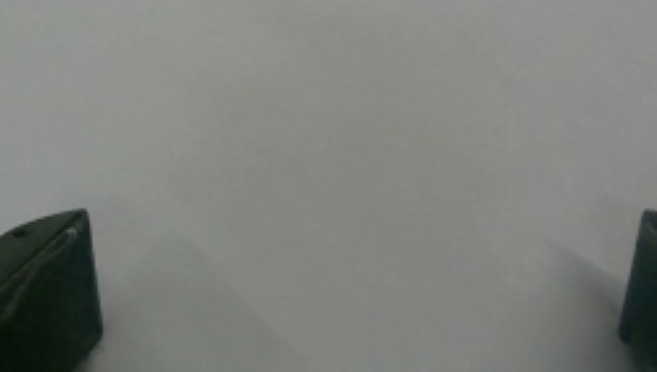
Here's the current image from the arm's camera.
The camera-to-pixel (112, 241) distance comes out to 11.5 cm.
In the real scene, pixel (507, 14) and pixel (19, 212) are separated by 11.8 cm, point to point.
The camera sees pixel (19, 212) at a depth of 11.6 cm.
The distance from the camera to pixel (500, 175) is 12.3 cm.
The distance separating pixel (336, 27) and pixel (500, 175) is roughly 5.1 cm.
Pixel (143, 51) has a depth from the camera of 13.3 cm.
